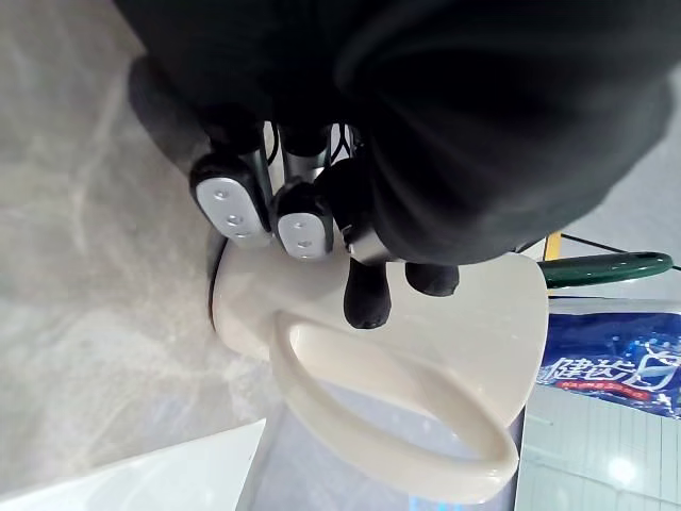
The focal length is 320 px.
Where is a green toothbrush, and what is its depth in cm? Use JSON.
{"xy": [607, 267], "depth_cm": 19.2}
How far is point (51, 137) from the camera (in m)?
0.088
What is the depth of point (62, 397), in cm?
11.6
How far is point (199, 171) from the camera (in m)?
0.083
